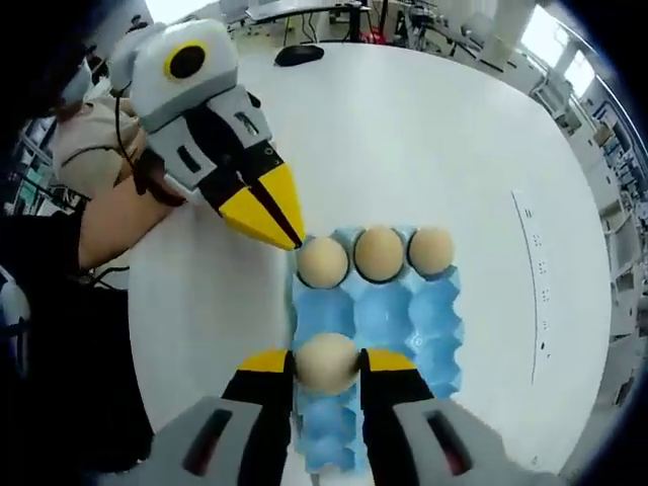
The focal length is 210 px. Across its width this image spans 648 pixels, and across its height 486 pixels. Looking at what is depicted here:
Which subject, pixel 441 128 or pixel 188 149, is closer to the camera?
pixel 188 149

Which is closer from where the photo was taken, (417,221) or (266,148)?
(266,148)

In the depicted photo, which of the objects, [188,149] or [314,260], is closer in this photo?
[188,149]

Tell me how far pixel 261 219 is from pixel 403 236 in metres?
0.118

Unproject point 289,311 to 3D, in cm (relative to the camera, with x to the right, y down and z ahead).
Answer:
(-3.6, 5.7, 19.2)

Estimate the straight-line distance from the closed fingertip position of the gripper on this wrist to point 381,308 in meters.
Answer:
0.056

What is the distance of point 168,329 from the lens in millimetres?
185

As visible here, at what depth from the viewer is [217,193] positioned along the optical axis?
11.0 centimetres

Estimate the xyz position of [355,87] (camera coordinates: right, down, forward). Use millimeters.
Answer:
(47, -272, 276)

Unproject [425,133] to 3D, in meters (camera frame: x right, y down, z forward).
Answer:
(0.141, -0.169, 0.249)

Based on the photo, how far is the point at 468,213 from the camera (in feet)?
0.712

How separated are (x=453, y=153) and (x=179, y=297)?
15.57 inches

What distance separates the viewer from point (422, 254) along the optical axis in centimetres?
16.2

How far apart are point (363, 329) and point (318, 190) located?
147 mm

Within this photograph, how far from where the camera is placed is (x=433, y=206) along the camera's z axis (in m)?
0.219

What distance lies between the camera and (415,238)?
169mm

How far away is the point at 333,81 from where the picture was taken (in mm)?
282

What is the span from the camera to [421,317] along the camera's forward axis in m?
0.166

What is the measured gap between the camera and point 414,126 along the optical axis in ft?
0.828

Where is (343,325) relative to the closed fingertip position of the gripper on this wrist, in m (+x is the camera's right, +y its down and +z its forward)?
(0.002, 0.004, 0.036)

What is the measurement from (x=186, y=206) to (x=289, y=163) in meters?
0.141

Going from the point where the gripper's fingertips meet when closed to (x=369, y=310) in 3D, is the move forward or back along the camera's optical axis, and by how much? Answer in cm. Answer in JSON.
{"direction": "forward", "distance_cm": 4.0}

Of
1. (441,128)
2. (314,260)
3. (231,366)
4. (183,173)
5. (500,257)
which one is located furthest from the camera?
(441,128)

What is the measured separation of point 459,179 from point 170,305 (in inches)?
15.27

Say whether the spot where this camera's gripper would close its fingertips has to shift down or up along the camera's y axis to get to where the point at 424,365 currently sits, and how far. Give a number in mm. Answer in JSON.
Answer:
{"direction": "down", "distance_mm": 46}

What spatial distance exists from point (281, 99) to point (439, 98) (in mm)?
281

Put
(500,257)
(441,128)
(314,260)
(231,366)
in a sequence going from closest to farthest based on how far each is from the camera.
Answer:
(314,260) < (231,366) < (500,257) < (441,128)
